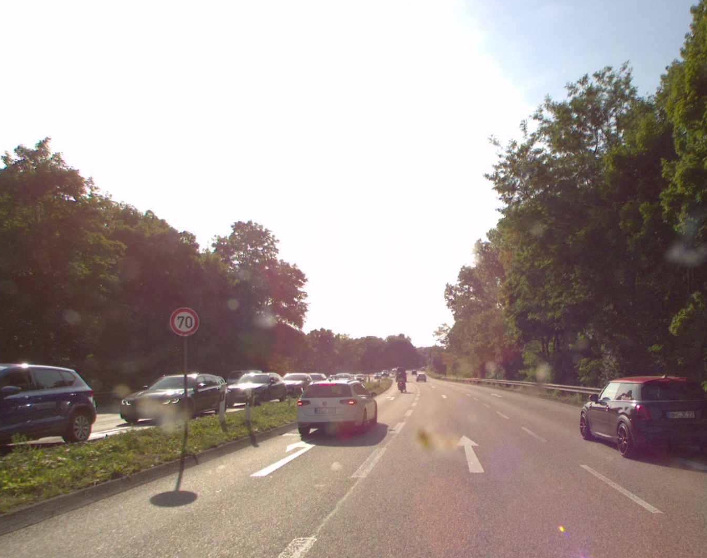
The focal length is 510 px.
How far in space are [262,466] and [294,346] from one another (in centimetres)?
5914

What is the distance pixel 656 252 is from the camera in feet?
60.6

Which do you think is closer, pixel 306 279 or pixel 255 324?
pixel 255 324

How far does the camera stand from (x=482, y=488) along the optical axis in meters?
6.13

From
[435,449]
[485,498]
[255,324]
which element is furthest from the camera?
[255,324]

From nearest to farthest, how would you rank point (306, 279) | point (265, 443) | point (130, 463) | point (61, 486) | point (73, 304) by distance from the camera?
1. point (61, 486)
2. point (130, 463)
3. point (265, 443)
4. point (73, 304)
5. point (306, 279)

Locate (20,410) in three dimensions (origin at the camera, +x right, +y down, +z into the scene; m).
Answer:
(-5.58, 2.28, 9.44)

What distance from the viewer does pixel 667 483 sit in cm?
595

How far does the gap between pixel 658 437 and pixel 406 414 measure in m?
13.3

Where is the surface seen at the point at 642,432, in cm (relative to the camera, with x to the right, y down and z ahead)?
(470, 241, 734)

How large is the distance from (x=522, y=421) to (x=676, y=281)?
8745mm

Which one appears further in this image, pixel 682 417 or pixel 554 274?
pixel 554 274

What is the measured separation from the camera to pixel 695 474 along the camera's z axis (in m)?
6.35

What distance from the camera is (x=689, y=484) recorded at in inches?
228

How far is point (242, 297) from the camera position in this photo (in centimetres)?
6150

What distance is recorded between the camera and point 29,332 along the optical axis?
33.2 meters

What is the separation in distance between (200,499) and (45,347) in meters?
30.6

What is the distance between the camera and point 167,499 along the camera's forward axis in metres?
6.63

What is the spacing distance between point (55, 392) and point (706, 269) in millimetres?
19065

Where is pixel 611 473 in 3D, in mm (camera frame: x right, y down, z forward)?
(3815, 2792, 6640)

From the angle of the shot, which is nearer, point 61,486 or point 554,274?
point 61,486

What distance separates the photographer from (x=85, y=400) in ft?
36.6

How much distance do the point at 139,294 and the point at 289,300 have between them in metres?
23.7
